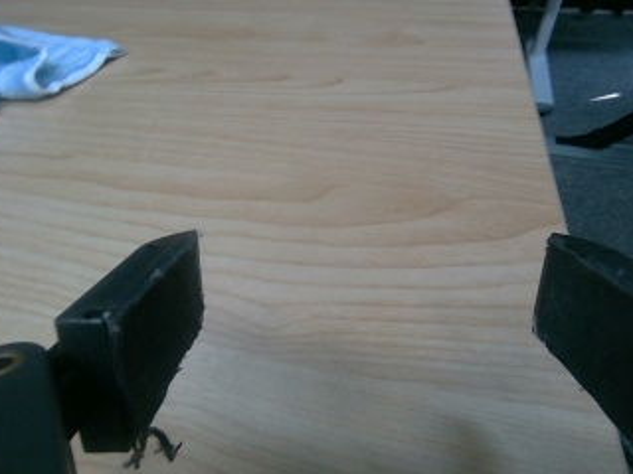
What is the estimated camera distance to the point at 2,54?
0.273 meters

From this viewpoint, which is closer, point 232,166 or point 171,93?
point 232,166

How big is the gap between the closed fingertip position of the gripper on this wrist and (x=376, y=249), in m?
0.052

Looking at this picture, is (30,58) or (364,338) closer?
(364,338)

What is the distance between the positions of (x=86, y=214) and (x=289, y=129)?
103 millimetres

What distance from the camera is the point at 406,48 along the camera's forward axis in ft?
0.928

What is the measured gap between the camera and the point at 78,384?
6.4cm

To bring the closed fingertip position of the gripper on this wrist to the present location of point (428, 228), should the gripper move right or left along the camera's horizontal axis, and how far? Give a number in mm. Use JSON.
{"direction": "right", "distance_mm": 33}

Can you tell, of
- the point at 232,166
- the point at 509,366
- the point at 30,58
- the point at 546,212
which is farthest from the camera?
the point at 30,58

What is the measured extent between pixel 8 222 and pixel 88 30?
0.218m

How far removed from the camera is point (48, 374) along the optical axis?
5.9 cm

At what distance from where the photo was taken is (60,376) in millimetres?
64

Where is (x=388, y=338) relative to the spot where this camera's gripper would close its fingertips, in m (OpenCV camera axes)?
(0.012, 0.026, 0.024)

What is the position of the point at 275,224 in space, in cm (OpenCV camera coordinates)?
(-1.6, -0.5, 17.4)

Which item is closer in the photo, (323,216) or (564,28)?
(323,216)

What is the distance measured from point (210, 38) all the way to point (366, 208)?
0.208m

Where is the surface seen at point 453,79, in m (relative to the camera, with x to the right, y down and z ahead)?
(0.081, -0.093, 0.251)

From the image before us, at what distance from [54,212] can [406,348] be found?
0.156 m

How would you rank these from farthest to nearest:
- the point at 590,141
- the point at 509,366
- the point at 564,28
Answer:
1. the point at 564,28
2. the point at 590,141
3. the point at 509,366

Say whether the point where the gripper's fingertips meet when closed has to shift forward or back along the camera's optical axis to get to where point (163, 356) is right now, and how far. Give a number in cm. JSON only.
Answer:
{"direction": "back", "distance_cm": 3.5}

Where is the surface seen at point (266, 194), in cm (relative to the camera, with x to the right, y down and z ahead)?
(-2.2, -1.8, 18.7)

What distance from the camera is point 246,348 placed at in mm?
136

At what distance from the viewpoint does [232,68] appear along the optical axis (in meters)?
0.273

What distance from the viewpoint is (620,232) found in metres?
0.965

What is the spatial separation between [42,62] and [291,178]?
198 millimetres

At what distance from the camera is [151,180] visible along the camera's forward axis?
0.647ft

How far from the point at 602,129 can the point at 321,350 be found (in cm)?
131.4
